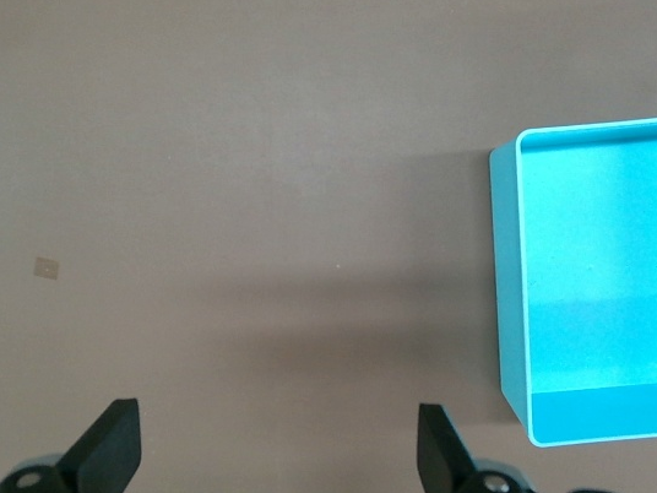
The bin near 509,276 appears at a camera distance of 20 inches.
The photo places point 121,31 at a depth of 21 inches.
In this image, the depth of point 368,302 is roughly 23 inches.
